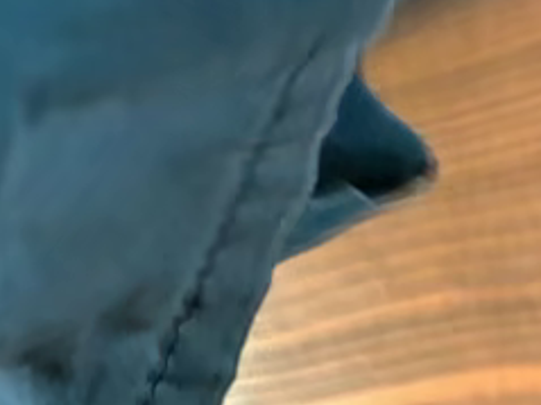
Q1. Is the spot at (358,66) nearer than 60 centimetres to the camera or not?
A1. yep

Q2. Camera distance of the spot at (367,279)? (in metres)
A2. 0.249 metres

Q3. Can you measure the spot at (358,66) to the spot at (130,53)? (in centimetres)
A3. 7.5 centimetres

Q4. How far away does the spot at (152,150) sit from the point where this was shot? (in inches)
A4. 9.4 inches

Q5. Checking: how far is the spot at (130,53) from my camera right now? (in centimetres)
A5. 24.5 centimetres

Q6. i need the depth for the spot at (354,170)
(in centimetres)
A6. 23.7 centimetres

